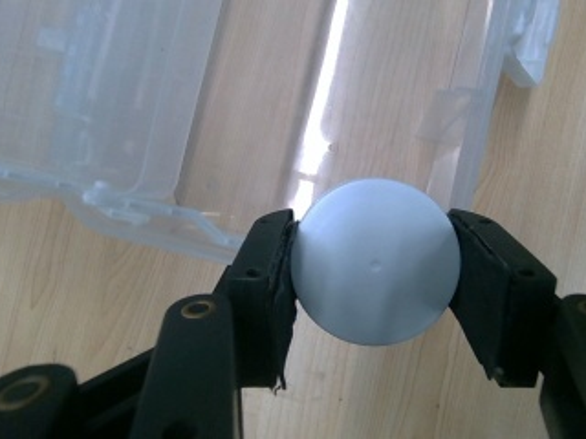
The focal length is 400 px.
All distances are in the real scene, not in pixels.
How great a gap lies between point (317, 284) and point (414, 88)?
22.1 cm

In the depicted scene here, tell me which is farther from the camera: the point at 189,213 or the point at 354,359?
the point at 189,213

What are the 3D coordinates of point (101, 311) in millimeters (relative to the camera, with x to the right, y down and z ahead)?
(-137, 67, 299)

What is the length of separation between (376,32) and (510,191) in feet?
0.463

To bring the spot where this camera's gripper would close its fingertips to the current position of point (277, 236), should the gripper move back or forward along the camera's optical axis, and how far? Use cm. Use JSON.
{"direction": "back", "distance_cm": 2.4}

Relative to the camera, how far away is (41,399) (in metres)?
0.054

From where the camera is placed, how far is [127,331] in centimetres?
29.5

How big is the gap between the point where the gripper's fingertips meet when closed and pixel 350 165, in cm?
16.5

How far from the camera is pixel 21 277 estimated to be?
0.310 metres

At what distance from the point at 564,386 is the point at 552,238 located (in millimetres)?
225

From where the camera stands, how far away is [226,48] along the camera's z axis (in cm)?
28.6

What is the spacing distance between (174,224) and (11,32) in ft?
0.631

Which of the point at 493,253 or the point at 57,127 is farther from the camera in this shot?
the point at 57,127

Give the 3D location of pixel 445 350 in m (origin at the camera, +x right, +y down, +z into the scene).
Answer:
(0.102, 0.088, 0.257)

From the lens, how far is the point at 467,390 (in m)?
0.253

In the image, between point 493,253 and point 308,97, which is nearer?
point 493,253

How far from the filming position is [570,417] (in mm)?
58

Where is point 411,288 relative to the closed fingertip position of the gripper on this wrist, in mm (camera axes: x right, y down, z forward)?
(4, 7, -32)

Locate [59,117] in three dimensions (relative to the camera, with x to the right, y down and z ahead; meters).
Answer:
(-0.170, -0.075, 0.307)

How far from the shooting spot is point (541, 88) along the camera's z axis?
249 millimetres

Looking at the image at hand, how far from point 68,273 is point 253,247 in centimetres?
27.0

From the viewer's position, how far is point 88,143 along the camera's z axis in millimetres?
303

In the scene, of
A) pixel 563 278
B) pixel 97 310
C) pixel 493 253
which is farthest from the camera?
pixel 97 310

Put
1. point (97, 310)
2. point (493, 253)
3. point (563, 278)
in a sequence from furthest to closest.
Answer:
point (97, 310) > point (563, 278) > point (493, 253)

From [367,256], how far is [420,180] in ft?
0.647

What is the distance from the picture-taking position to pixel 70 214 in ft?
0.999

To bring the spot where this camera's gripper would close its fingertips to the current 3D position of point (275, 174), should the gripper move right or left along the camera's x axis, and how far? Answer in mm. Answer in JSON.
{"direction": "left", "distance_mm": 32}
